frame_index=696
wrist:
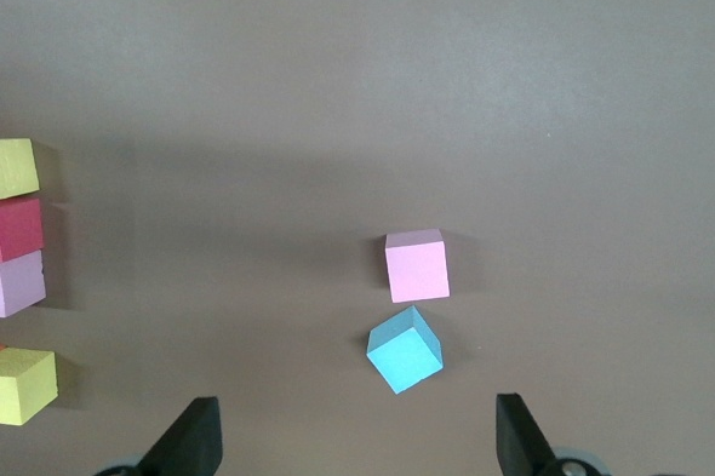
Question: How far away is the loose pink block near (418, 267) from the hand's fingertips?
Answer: Approximately 315 mm.

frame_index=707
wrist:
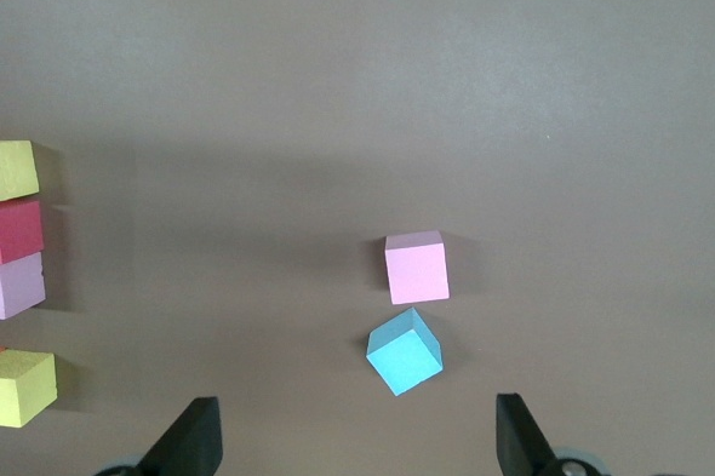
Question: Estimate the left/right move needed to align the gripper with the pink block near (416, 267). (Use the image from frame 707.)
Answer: 40 mm to the right.

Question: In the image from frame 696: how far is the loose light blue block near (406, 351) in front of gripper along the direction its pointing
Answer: Approximately 328 mm.

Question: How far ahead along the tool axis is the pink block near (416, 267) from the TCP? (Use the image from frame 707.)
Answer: Approximately 312 mm.

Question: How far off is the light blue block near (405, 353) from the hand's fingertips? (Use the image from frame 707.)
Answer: Approximately 349 mm.

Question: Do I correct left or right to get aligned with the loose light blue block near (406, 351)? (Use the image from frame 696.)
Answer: Right.

